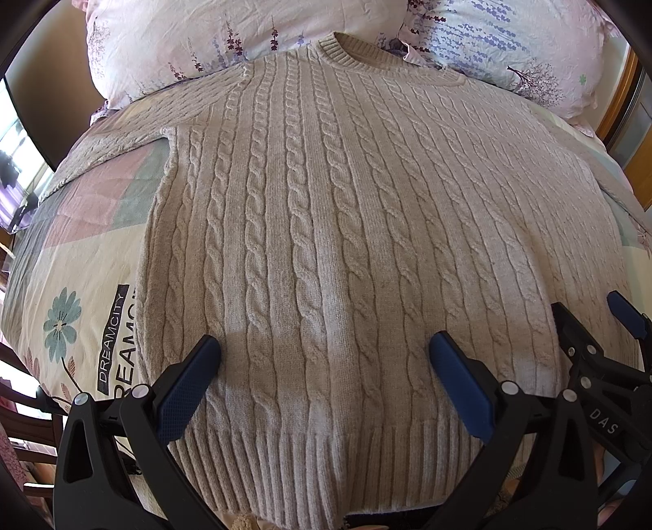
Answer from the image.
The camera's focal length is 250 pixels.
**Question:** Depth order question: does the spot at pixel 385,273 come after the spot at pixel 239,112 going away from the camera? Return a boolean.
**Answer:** false

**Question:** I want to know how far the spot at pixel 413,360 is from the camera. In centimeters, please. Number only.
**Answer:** 10.7

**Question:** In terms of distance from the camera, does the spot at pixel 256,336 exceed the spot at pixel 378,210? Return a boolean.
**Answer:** false

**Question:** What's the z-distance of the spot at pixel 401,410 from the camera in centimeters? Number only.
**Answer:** 9.7

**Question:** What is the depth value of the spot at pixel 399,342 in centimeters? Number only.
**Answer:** 11.1

